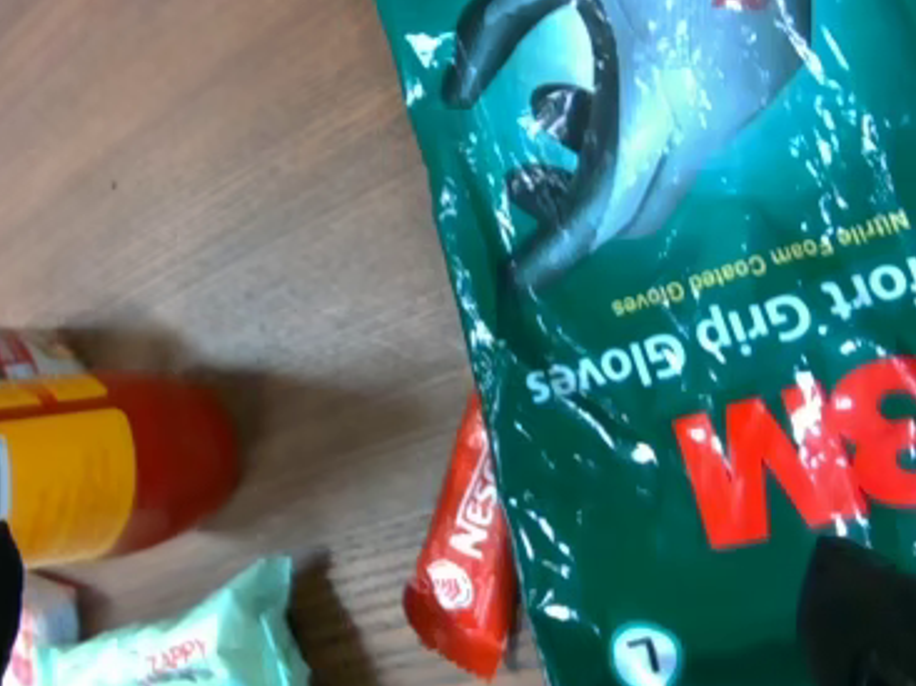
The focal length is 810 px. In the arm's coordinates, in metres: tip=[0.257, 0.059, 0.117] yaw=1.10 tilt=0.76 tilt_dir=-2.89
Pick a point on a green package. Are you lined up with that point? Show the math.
Green package: pixel (819, 325)
Going straight down, the gripper lands at: (655, 476)
Offset right in the image ~ 0.034 m
Offset up in the image ~ 0.034 m
Image right, in the arm's axes = (cos(yaw), sin(yaw)) = (cos(1.10), sin(1.10)) = (0.454, 0.891)
Image up, in the arm's axes = (-sin(yaw), cos(yaw)) = (-0.891, 0.454)
Move = offset right * image right + offset up * image up = 0.034 * (0.454, 0.891) + 0.034 * (-0.891, 0.454) = (-0.015, 0.046) m
Goal = tip + move = (0.257, 0.059) + (-0.015, 0.046) = (0.242, 0.105) m
Distance to move = sqrt((-0.015)**2 + 0.046**2) = 0.048 m
Lined up (within 0.02 m)? 0.048 >= 0.02, so no
